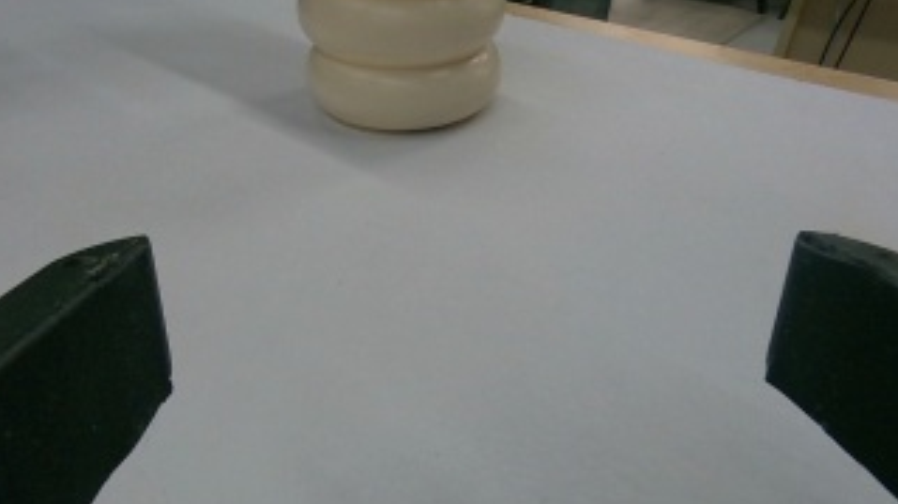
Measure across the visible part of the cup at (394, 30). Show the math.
Physical span ≈ 9.3 cm
Opposite edges: (305, 30), (494, 30)
Span in pixels = 494 - 305 = 189 px
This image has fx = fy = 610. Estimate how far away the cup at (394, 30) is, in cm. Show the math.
Depth = focal length × physical span / span in pixels = 610 × 9.3 / 189 = 30.0 cm
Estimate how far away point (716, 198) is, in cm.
25.9
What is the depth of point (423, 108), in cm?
30.3
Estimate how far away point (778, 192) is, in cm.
26.2
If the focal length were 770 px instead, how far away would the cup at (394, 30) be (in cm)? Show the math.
Depth = focal length × physical span / span in pixels = 770 × 9.3 / 189 = 37.9 cm
